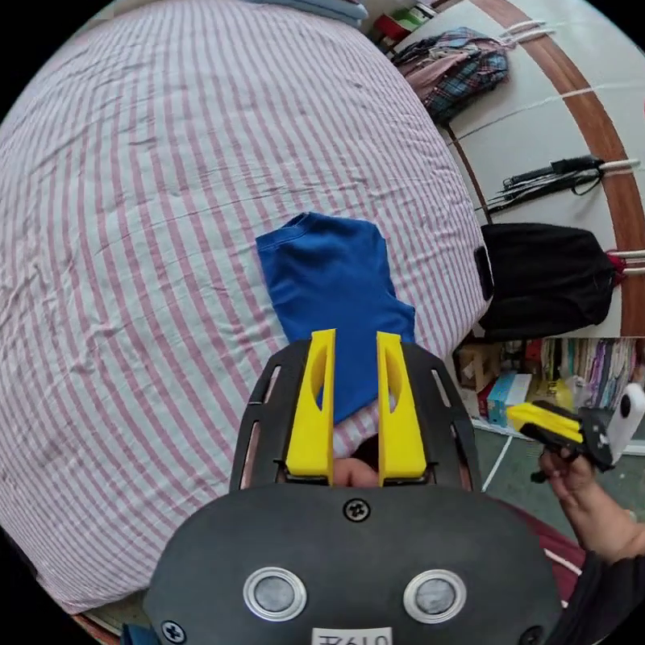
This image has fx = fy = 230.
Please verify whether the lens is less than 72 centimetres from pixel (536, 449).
nope
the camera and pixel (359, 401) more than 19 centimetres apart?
yep
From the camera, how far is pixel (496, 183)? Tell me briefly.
105.7 centimetres from the camera.
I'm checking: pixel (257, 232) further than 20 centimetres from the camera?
yep
